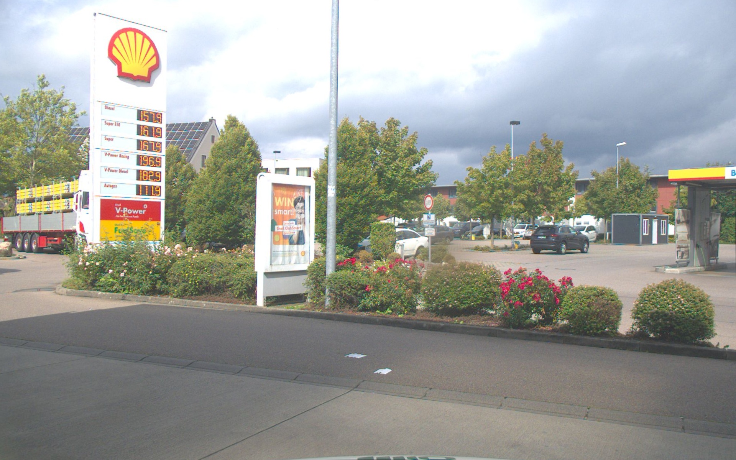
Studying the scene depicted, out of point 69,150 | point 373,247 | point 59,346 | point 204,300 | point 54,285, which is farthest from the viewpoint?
point 69,150

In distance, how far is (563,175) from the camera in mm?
42322

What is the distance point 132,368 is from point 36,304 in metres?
7.30

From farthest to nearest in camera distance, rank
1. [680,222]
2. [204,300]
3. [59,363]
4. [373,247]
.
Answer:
[373,247]
[680,222]
[204,300]
[59,363]

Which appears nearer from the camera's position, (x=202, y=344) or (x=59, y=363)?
(x=59, y=363)

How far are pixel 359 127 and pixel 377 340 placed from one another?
19419mm

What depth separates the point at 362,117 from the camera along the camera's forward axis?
3205cm

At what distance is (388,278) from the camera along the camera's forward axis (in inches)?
462

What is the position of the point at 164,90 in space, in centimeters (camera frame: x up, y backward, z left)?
(376, -1798, 609)

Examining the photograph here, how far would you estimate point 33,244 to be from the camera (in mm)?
34873

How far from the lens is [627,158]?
180ft

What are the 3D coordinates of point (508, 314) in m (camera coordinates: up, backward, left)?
(-1.26, -9.33, -2.02)

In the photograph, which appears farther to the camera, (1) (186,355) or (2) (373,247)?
(2) (373,247)

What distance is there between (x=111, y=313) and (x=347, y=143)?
16442 mm

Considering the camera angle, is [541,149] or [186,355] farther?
[541,149]

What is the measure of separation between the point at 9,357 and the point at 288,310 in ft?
15.4

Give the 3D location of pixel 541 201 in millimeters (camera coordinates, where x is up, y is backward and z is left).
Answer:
(1642, -43254, -11733)

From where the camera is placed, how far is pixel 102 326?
10.2 metres

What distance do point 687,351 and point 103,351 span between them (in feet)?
24.8

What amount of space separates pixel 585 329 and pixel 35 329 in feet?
27.7

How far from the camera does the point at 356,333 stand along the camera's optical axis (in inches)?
367

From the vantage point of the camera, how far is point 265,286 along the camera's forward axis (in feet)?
42.6

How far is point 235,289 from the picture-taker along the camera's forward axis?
13.7 metres
